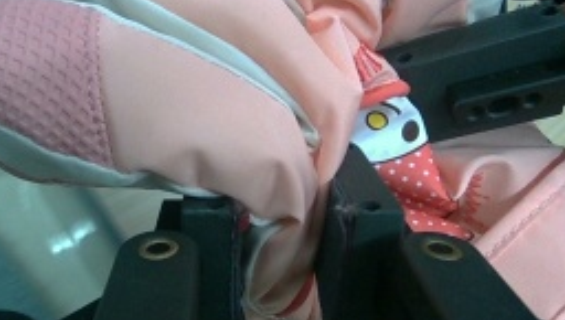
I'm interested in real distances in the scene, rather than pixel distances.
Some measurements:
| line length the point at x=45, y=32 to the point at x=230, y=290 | 5 centimeters |
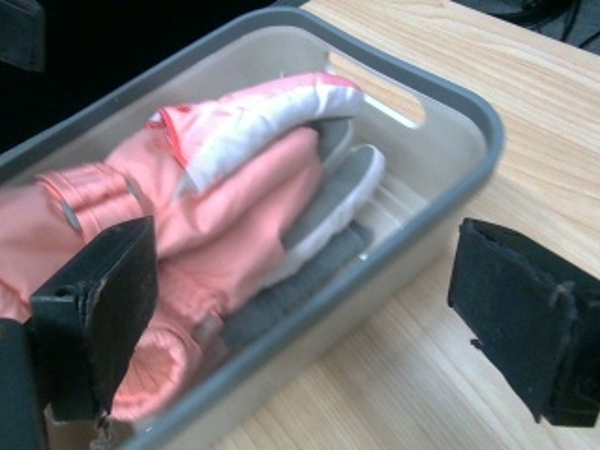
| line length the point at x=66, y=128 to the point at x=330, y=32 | 17 centimeters |
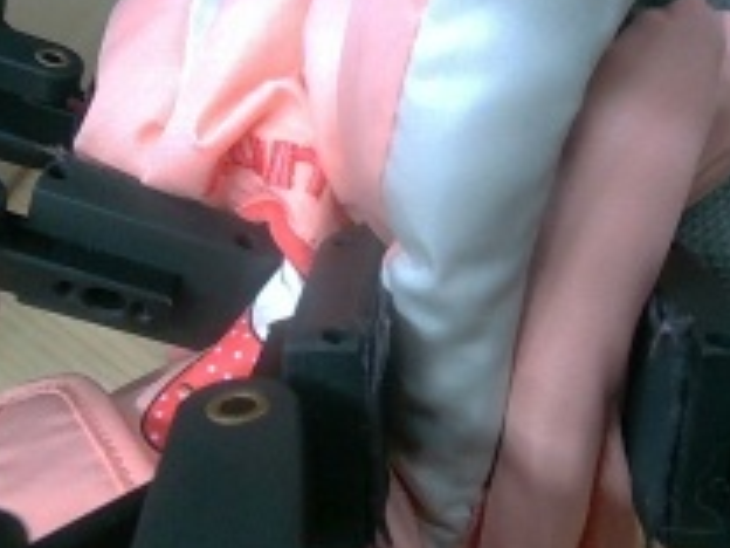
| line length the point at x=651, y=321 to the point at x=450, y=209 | 3 centimeters |
